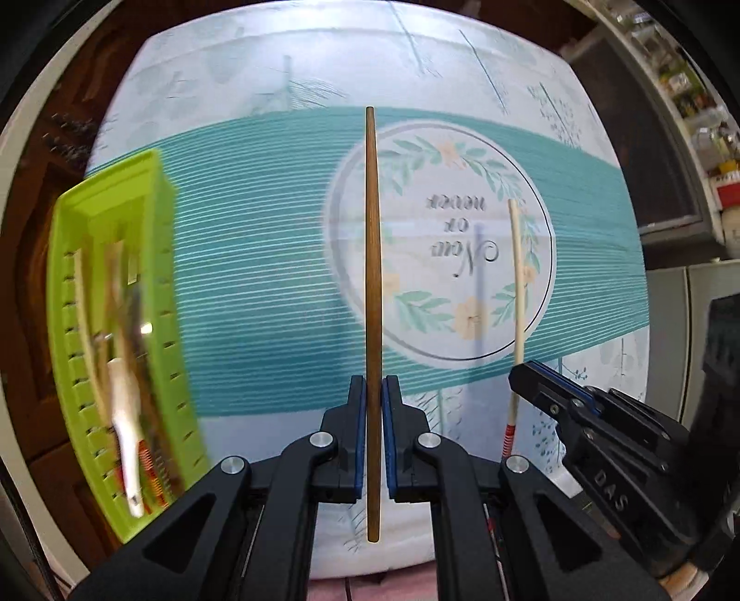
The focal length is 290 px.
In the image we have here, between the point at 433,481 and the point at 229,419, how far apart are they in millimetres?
186

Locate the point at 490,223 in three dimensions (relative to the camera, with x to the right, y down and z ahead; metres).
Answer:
(0.112, -0.080, 0.236)

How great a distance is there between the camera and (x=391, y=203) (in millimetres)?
218

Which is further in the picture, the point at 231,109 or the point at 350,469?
the point at 231,109

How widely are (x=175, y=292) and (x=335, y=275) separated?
12.9 cm

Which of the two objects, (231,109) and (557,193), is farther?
(557,193)

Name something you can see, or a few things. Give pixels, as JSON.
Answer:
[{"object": "lime green basket", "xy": [113, 318]}, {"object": "dark brown chopstick", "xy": [372, 258]}]

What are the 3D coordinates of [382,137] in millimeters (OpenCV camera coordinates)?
(13, -153, 218)

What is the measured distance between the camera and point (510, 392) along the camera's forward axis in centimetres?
24.1

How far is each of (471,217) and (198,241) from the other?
0.231 m

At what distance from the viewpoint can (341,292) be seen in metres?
0.210

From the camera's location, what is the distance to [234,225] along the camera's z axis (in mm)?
195

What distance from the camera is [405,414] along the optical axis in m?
0.090

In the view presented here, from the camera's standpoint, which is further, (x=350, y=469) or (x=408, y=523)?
(x=408, y=523)

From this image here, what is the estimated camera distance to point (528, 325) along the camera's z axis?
244 mm

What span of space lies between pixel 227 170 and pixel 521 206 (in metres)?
0.278

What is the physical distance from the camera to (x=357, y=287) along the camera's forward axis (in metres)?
0.212

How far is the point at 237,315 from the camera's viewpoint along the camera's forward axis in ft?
0.640
